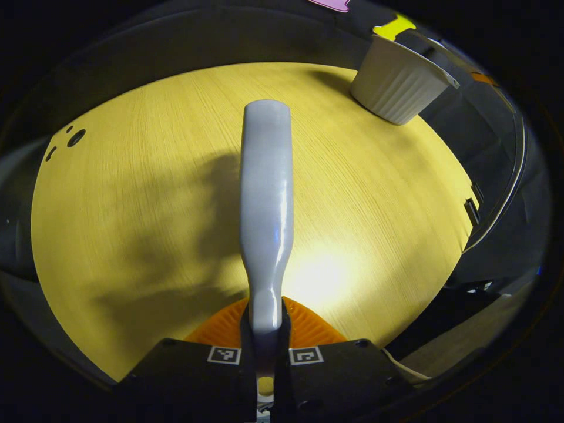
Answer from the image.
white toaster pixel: White toaster not found.
the spot at (207,263) ↔ the counter near (137,194) distance: 121 mm.
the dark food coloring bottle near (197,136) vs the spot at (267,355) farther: Not found.
